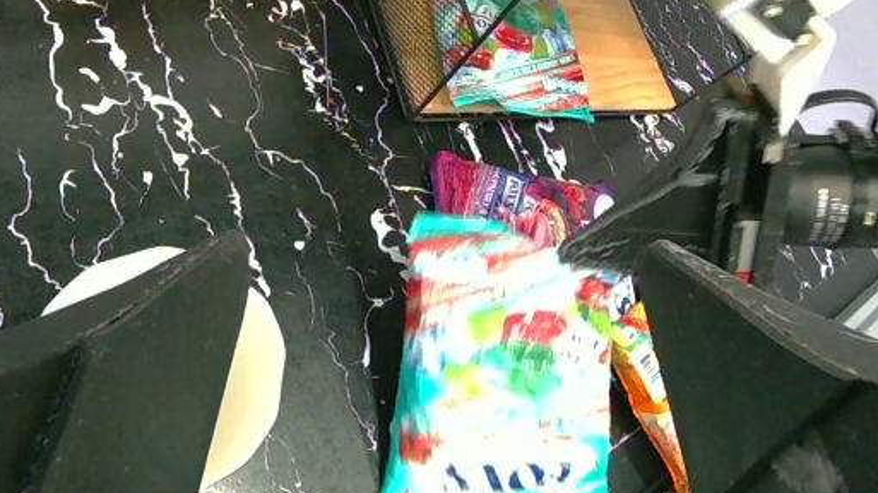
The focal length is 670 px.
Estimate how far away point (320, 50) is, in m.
0.457
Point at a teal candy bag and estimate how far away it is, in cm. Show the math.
Position in the image: (497, 391)
Edge pixels: (399, 383), (609, 407)
Apparent size = √((609 - 399)² + (407 - 383)²) = 211 px
Real size ≈ 11.7 cm
Distance from the camera = focal length · real size / apparent size = 670 · 11.7 / 211 = 37.2 cm
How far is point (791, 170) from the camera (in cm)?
31.3
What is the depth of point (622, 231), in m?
0.353
